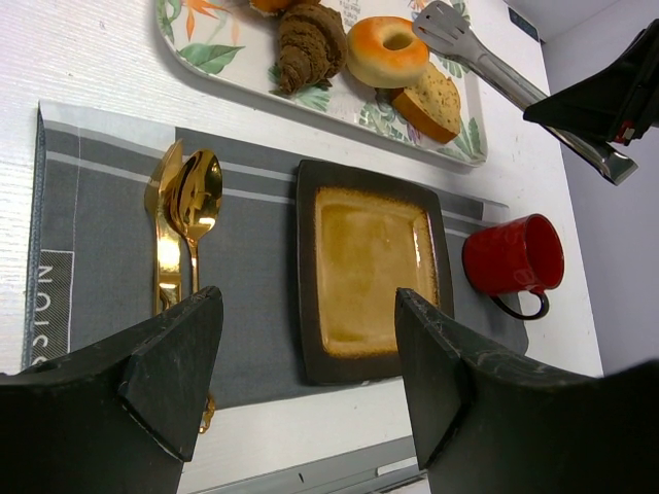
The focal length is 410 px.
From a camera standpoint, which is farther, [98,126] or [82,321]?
[98,126]

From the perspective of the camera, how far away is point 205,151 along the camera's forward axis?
0.980 ft

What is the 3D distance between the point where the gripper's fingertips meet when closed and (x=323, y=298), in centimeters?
21.3

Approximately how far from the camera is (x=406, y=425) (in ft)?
1.34

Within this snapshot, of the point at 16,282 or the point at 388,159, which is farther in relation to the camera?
the point at 388,159

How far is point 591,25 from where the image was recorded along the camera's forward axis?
2.619ft

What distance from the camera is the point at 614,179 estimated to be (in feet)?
1.29

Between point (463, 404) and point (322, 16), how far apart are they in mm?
379

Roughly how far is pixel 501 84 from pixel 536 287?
0.743ft

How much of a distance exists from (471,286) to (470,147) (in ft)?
0.67

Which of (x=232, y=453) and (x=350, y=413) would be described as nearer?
(x=232, y=453)

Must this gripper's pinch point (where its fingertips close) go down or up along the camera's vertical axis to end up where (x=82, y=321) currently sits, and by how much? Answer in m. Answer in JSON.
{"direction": "down", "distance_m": 0.028}

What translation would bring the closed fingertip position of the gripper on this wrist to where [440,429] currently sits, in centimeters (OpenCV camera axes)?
(3.2, 2.4, -5.9)

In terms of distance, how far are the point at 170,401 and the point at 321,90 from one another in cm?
38.5

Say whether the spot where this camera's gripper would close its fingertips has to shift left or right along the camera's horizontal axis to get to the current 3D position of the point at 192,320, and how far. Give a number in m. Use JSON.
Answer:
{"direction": "left", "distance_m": 0.031}

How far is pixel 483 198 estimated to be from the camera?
57.1 cm

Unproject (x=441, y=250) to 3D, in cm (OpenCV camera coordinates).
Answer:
(13.4, 0.0, 45.4)

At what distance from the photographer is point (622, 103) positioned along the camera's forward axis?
0.36 m

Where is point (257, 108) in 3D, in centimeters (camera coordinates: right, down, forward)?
(-5.9, -13.3, 37.7)

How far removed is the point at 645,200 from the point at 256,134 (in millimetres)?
707

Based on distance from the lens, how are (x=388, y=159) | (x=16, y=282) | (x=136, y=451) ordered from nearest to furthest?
1. (x=136, y=451)
2. (x=16, y=282)
3. (x=388, y=159)

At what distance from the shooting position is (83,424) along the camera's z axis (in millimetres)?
64

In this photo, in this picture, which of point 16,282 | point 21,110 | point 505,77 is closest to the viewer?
point 16,282

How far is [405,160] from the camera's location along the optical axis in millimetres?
486

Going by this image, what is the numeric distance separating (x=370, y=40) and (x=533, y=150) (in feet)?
1.39

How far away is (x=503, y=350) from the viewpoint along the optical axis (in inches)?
3.47

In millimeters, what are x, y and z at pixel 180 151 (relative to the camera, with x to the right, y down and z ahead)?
(-111, -78, 316)
